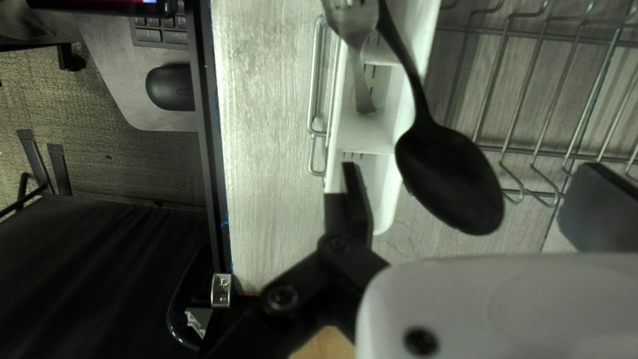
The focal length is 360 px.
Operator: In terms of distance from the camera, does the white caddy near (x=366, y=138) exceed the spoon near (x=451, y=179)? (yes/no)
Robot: Yes.
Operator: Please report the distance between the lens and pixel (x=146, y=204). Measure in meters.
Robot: 1.355 m.
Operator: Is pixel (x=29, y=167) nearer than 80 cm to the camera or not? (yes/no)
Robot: No.
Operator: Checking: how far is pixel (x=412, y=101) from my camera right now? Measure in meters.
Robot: 0.193 m.
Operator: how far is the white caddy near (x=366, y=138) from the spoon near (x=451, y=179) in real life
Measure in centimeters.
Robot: 8.5 cm.
